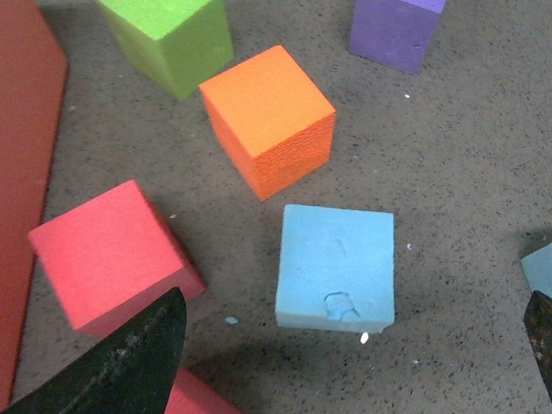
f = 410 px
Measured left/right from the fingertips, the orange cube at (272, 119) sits 3 cm to the left.
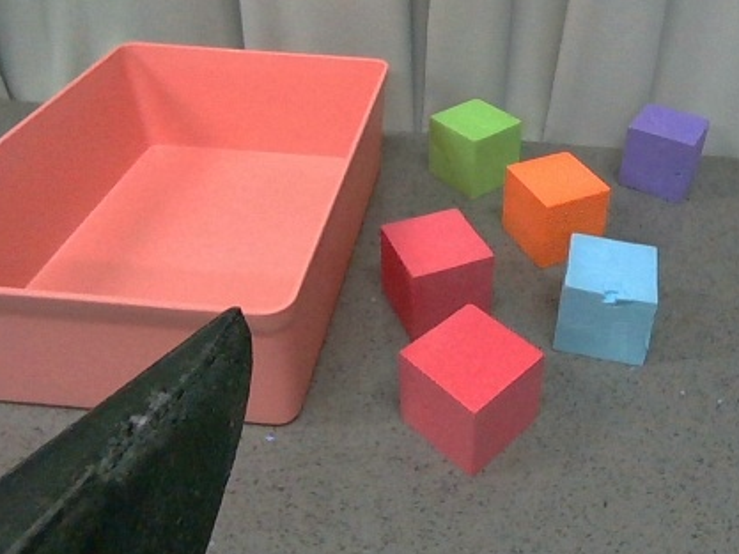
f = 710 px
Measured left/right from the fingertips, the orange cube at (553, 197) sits 5 cm to the right.
